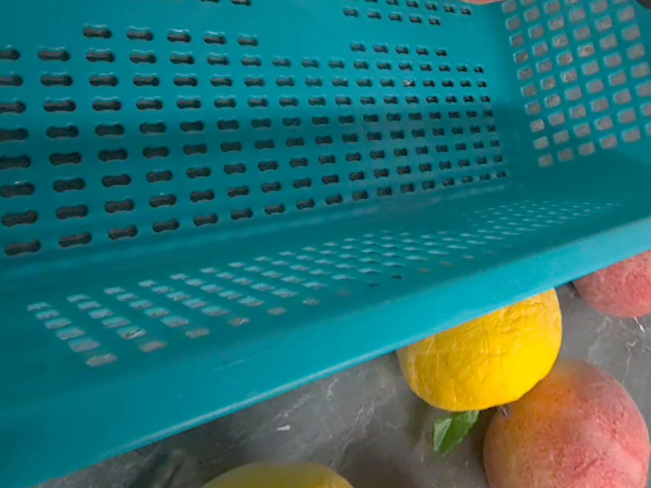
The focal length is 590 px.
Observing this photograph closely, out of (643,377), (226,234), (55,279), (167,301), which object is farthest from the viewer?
(643,377)

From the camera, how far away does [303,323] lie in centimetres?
15.7

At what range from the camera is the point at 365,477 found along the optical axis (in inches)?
11.04

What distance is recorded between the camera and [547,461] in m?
0.27

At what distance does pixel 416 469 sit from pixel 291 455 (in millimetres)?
66

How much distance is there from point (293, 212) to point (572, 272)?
0.405 feet

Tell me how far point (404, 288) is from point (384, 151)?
0.14 metres

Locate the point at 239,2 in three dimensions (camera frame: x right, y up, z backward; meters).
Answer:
(-0.039, 0.105, -0.273)

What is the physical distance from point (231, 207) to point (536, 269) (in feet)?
0.42

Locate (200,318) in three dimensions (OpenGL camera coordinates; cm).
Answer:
(-3.0, -1.7, -16.6)

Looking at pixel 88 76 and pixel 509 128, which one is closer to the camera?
pixel 88 76

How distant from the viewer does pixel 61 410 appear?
5.01 inches

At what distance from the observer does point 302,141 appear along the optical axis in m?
0.28

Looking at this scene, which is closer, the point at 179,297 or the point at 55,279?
the point at 179,297

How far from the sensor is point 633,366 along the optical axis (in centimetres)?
39.6

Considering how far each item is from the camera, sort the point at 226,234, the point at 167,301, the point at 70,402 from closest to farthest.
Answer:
the point at 70,402 → the point at 167,301 → the point at 226,234

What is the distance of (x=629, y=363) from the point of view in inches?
15.57

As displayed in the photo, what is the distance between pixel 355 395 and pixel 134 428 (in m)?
0.16

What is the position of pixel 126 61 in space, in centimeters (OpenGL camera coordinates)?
(-7.5, 6.8, -24.1)

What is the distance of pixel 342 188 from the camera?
286mm

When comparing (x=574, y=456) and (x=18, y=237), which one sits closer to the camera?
(x=18, y=237)

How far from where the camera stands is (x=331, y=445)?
0.27 m

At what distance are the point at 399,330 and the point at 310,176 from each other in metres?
0.12
